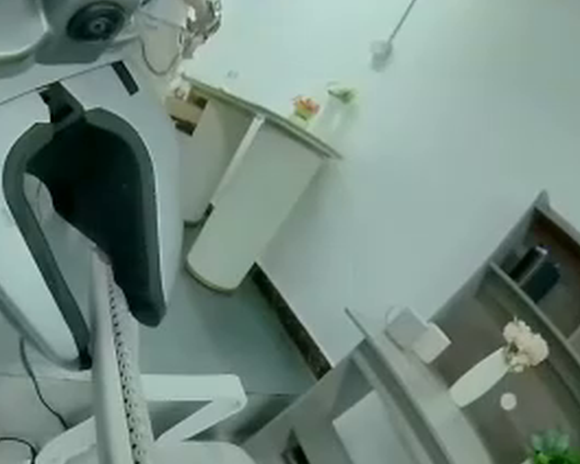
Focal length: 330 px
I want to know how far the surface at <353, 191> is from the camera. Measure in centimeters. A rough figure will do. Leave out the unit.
162
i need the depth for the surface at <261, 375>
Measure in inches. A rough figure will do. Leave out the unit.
46
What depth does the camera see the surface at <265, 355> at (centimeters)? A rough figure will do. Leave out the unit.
129
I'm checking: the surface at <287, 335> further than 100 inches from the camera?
No.
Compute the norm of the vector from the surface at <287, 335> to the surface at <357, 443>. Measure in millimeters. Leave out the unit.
597
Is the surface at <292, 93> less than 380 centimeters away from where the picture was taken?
Yes.
